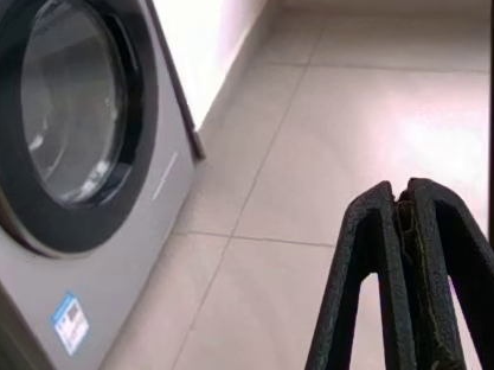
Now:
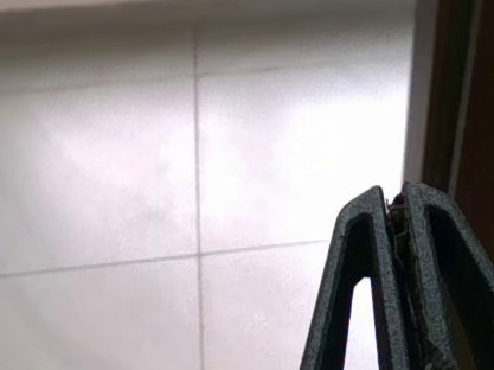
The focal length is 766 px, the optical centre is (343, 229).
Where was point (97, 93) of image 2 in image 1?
[444, 80]
